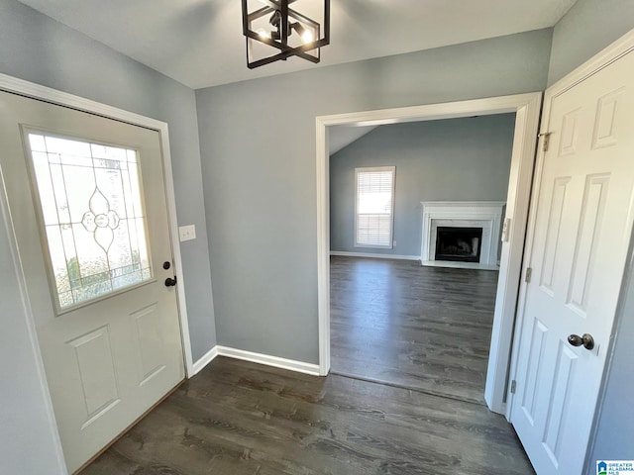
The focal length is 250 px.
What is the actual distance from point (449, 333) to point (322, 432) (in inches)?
72.4

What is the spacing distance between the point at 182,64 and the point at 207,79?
0.23 metres

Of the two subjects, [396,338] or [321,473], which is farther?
[396,338]

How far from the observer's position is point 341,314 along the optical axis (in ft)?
10.9

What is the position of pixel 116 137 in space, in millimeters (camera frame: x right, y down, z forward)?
(-1221, -612, 1535)

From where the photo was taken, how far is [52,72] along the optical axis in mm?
1261

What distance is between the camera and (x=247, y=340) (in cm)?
236

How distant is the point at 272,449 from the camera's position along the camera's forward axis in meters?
1.55

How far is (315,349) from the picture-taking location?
84.6 inches

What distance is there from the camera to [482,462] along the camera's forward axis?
145cm

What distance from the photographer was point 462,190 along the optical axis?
17.0ft

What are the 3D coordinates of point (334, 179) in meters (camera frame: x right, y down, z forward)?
(0.42, -1.41, 6.12)

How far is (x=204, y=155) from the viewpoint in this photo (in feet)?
6.99

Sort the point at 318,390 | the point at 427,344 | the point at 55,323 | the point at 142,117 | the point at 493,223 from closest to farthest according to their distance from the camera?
the point at 55,323 → the point at 142,117 → the point at 318,390 → the point at 427,344 → the point at 493,223

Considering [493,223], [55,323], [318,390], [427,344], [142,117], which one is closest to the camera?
[55,323]

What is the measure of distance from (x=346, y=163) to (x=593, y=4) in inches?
196

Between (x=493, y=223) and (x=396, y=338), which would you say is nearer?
(x=396, y=338)

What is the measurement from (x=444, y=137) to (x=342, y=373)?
498 cm

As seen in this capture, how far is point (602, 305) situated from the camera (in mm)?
969

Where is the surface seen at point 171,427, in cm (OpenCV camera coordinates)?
(-98, 129, 171)

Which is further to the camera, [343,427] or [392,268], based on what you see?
[392,268]

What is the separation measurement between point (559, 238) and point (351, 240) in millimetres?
5067

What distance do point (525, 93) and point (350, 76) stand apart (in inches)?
40.8
